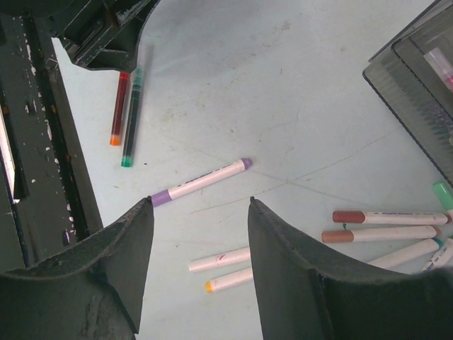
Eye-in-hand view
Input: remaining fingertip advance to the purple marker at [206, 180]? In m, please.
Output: 0.118
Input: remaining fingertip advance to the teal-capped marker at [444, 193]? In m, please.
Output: 0.104
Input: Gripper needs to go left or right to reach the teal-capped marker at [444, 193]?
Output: right
